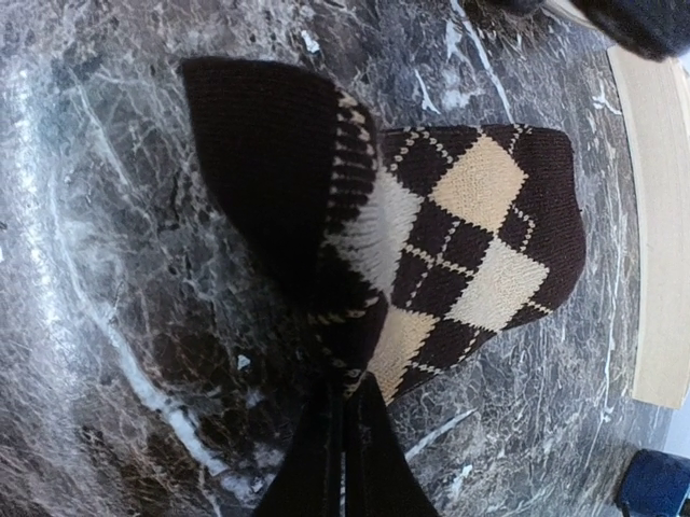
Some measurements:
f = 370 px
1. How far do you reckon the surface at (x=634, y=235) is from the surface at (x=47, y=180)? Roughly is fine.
approx 344 mm
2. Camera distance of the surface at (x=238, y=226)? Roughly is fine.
Around 89 mm.
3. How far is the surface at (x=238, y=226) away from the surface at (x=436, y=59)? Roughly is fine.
Around 98 mm, point to point.
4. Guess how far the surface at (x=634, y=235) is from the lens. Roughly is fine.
225 mm, roughly.
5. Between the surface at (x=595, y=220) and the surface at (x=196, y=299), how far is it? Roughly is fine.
Somewhere around 219 mm.
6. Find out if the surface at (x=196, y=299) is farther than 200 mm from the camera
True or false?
false
